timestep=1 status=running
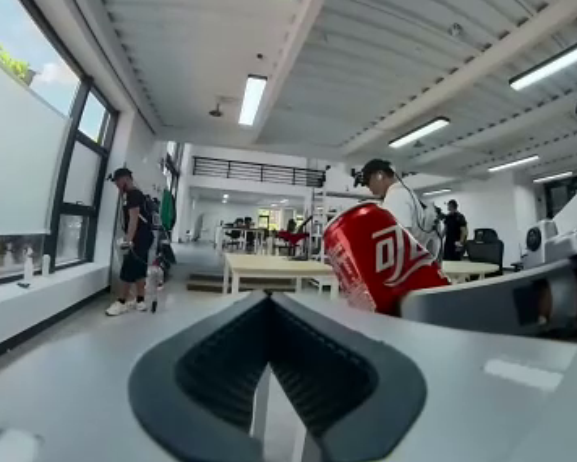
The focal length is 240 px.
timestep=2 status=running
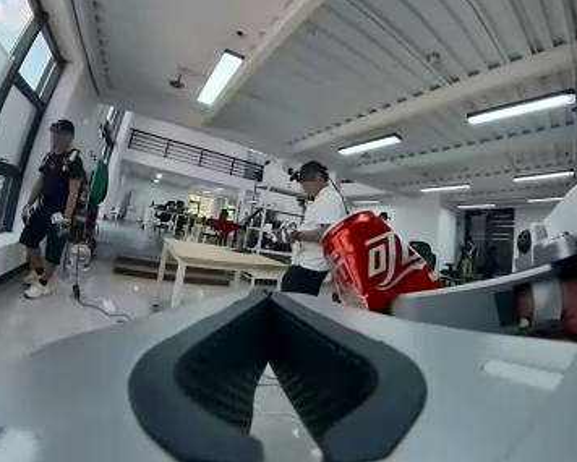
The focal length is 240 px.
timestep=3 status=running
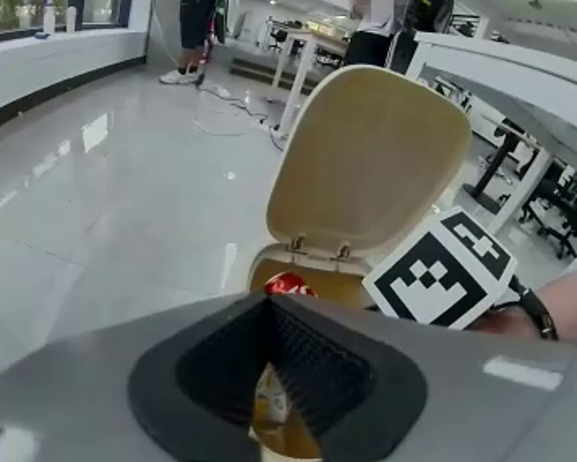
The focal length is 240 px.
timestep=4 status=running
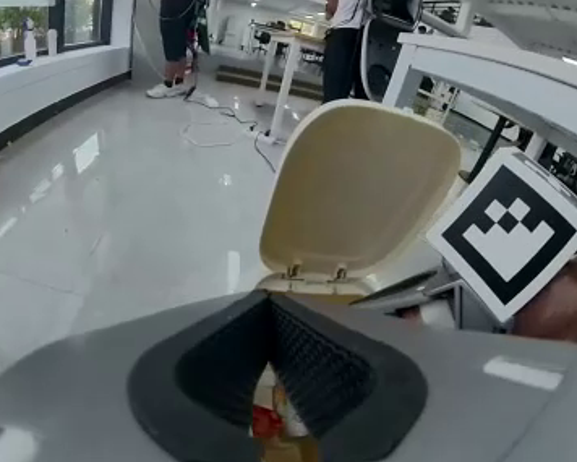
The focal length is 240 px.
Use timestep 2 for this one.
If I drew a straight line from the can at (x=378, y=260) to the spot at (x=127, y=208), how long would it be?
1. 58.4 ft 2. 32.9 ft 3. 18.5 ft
3.
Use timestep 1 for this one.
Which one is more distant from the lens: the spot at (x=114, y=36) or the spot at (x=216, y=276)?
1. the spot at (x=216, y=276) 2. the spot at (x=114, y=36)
1.
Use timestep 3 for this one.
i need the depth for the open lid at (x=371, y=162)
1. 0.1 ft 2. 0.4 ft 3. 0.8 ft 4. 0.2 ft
3.
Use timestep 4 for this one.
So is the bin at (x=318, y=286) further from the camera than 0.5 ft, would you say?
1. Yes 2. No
1.
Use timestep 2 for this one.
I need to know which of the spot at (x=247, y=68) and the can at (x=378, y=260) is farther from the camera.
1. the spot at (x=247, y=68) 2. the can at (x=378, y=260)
1.
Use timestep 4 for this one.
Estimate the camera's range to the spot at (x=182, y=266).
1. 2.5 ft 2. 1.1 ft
1.
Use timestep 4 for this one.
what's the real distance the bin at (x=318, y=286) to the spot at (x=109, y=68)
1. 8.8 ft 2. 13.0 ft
1.
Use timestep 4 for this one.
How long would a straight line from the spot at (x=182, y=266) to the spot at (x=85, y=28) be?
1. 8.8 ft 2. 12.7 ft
1.
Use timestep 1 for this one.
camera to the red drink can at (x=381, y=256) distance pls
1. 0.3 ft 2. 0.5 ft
2.
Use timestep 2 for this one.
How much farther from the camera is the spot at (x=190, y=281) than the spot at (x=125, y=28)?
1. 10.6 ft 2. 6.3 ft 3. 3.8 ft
2.
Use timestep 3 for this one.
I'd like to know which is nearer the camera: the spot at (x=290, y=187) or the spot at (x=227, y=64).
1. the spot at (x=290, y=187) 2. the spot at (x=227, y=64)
1.
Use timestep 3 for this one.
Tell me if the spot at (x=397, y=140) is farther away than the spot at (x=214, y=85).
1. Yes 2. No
2.
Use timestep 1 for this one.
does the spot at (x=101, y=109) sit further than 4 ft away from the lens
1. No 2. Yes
2.
